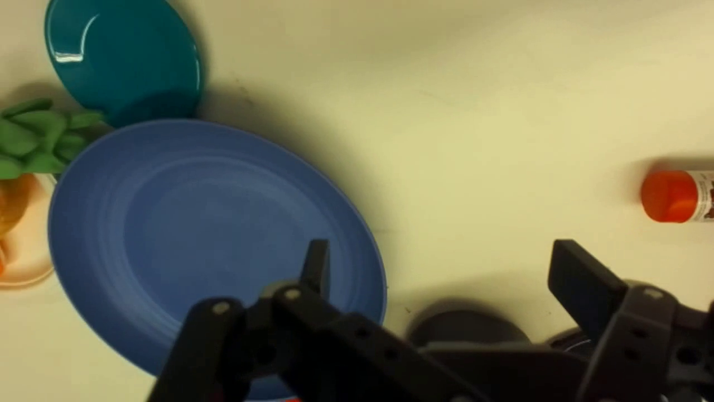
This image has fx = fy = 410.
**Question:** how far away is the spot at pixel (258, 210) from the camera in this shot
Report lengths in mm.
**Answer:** Looks like 308 mm.

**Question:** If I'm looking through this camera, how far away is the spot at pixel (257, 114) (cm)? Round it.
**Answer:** Close to 27 cm.

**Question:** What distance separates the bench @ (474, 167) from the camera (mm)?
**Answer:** I'd estimate 276 mm.

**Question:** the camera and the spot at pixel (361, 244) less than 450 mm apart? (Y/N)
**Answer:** Y

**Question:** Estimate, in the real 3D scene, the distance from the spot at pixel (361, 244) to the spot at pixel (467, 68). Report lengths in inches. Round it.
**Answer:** Just about 5 in.

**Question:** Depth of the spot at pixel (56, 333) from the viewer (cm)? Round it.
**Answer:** Close to 39 cm.

